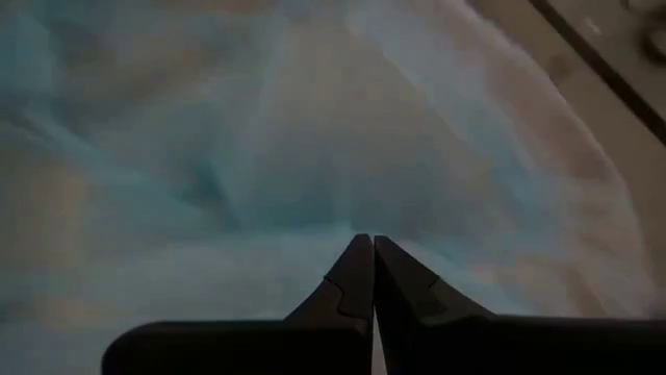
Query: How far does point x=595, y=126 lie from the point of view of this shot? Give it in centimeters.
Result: approximately 135.6 cm
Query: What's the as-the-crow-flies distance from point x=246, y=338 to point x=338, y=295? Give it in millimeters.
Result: approximately 32 mm
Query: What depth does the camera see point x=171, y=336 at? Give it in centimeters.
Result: approximately 3.5 cm
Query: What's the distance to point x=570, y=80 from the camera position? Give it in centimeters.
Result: approximately 147.9 cm
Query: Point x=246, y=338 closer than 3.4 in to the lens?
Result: yes
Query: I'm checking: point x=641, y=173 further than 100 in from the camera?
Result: no
